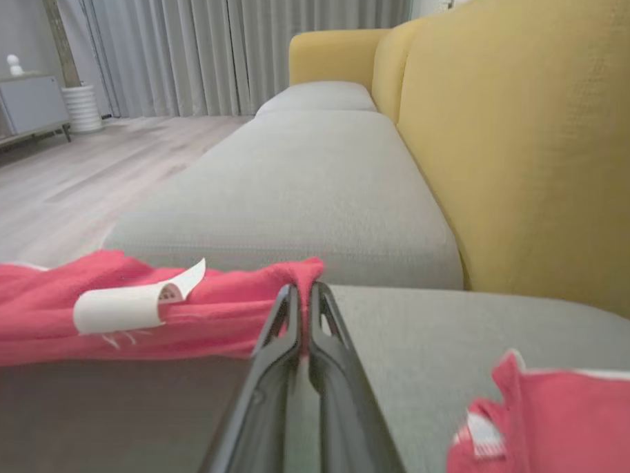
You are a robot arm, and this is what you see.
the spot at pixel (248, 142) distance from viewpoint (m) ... 0.88
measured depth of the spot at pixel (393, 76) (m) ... 1.43
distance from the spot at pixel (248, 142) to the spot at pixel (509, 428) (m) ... 0.83
